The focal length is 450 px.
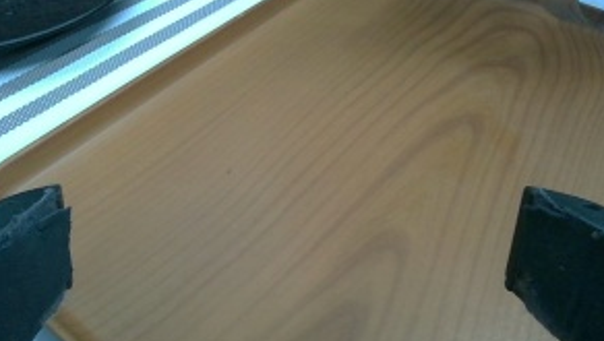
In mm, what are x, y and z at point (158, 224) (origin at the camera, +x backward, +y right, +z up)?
(-176, -58, -22)

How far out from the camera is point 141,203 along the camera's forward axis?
0.595ft

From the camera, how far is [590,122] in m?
0.267

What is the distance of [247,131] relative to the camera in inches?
8.65

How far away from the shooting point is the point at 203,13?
0.292 meters

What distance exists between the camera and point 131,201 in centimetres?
18.1

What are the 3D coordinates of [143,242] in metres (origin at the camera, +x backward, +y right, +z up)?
(-0.170, -0.062, -0.028)

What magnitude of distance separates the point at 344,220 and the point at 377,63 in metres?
0.121

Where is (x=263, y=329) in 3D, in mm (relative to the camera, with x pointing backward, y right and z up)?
(-156, -14, -56)

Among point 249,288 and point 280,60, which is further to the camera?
point 280,60

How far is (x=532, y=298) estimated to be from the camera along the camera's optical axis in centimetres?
8.8

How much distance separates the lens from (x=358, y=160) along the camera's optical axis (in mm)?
219

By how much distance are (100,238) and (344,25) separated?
20.8cm

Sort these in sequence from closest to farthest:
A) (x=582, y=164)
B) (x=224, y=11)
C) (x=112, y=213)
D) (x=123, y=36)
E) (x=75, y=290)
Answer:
(x=75, y=290) < (x=112, y=213) < (x=582, y=164) < (x=123, y=36) < (x=224, y=11)

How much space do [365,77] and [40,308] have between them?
22.3 cm

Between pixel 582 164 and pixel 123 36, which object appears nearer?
pixel 582 164

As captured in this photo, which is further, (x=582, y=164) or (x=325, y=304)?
(x=582, y=164)

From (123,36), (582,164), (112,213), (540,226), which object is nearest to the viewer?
(540,226)

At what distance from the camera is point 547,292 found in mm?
85

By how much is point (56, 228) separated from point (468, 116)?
226mm

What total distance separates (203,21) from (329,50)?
0.084 meters

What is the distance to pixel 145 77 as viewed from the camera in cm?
21.8

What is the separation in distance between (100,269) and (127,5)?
0.198 meters
